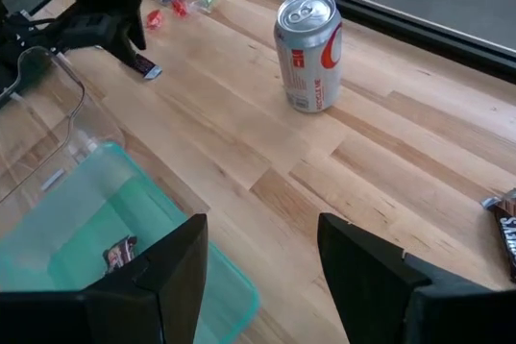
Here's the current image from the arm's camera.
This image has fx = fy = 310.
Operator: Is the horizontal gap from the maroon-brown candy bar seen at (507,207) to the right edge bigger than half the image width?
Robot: no
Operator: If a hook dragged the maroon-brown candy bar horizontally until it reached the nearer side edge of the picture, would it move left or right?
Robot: right
